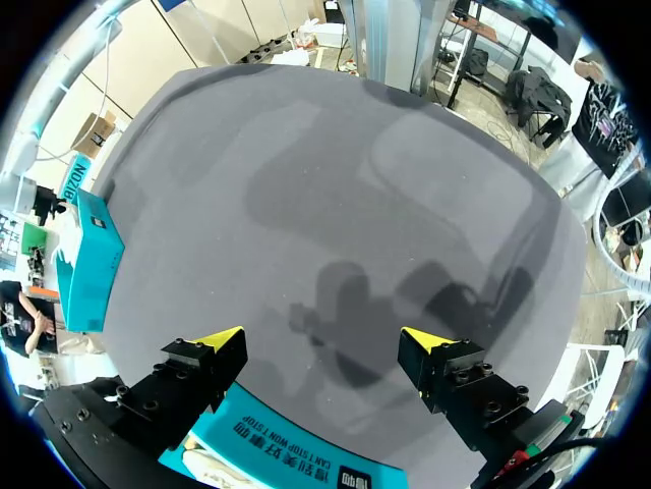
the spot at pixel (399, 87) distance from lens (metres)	0.615
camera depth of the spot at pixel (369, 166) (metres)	0.319
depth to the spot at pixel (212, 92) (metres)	0.448
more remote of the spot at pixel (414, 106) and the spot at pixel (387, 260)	spot at pixel (414, 106)
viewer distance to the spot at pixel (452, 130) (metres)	0.314
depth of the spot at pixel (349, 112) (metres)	0.350
